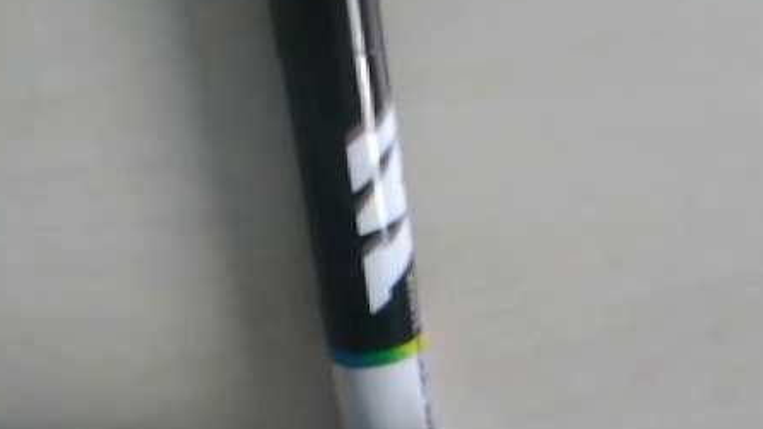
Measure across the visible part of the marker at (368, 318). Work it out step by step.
True size ~ 1.4 cm
Edges: (325, 326), (416, 311)
Size in pixels = sqrt((416 - 325)**2 + (326 - 311)**2) = 92 px
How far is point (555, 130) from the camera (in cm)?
12.8
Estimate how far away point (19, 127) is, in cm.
11.9
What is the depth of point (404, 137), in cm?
12.6
